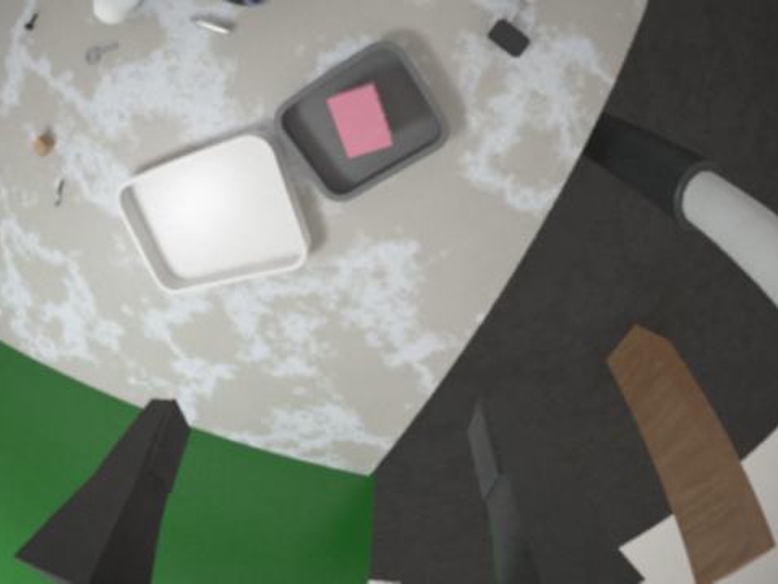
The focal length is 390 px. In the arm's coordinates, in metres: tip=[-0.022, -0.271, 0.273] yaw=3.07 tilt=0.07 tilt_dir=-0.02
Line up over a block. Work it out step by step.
Block: at (360, 119)
Where the gripper would land: (367, 151)
Gap right in the picture ≈ -0.004 m
Gap up in the picture ≈ 0.039 m
Picture right, in the arm's axes = (cos(yaw), sin(yaw)) = (cos(3.07), sin(3.07)) = (-0.997, 0.072)
Picture up, in the arm's axes = (-sin(yaw), cos(yaw)) = (-0.072, -0.997)
Move = gap right × picture right + gap up × picture up = -0.004 × (-0.997, 0.072) + 0.039 × (-0.072, -0.997) = (0.001, -0.039) m
New position = tip + move = (-0.022, -0.271) + (0.001, -0.039) = (-0.021, -0.310) m
Length of the move = √(0.001² + (-0.039)²) = 0.039 m
Lined up to begin with (within 0.02 m)? 0.039 ≥ 0.02, so no
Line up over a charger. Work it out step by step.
Charger: at (509, 36)
Where the gripper would land: (367, 151)
Gap right in the picture ≈ 0.125 m
Gap up in the picture ≈ 0.118 m
Picture right, in the arm's axes = (cos(yaw), sin(yaw)) = (cos(3.07), sin(3.07)) = (-0.997, 0.072)
Picture up, in the arm's axes = (-sin(yaw), cos(yaw)) = (-0.072, -0.997)
Move = gap right × picture right + gap up × picture up = 0.125 × (-0.997, 0.072) + 0.118 × (-0.072, -0.997) = (-0.133, -0.109) m
New position = tip + move = (-0.022, -0.271) + (-0.133, -0.109) = (-0.155, -0.380) m
Length of the move = √((-0.133)² + (-0.109)²) = 0.172 m
Lined up to begin with (within 0.02 m)? 0.172 ≥ 0.02, so no
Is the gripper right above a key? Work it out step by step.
Key: at (96, 54)
Where the gripper would land: (367, 151)
Gap right in the picture ≈ -0.283 m
Gap up in the picture ≈ 0.135 m
Picture right, in the arm's axes = (cos(yaw), sin(yaw)) = (cos(3.07), sin(3.07)) = (-0.997, 0.072)
Picture up, in the arm's axes = (-sin(yaw), cos(yaw)) = (-0.072, -0.997)
Move = gap right × picture right + gap up × picture up = -0.283 × (-0.997, 0.072) + 0.135 × (-0.072, -0.997) = (0.272, -0.155) m
New position = tip + move = (-0.022, -0.271) + (0.272, -0.155) = (0.250, -0.426) m
Length of the move = √(0.272² + (-0.155)²) = 0.313 m
Lined up (within 0.02 m)? 0.313 ≥ 0.02, so no
